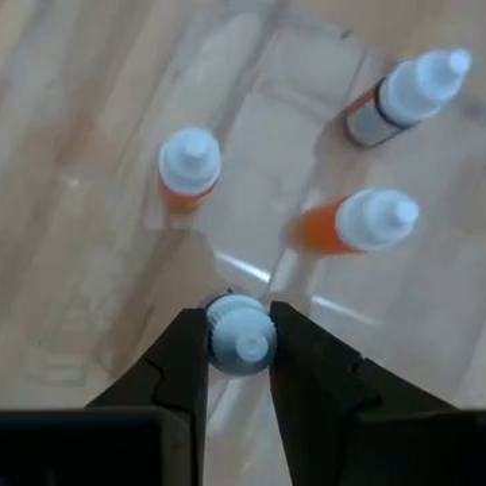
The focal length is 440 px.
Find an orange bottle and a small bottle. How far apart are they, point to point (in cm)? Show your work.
Orange bottle: at (361, 223), depth: about 11.5 cm
Small bottle: at (409, 95), depth: about 11.9 cm
Gap across the image: about 3.9 cm
Depth gap = 11.9 - 11.5 = 0.4 cm
Straight-line distance = sqrt(gap across the image^2 + depth gap^2) = sqrt(3.9^2 + 0.4^2) = 3.9 cm
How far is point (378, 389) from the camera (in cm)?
6.2
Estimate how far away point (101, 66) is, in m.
0.155
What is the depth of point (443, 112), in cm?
16.5
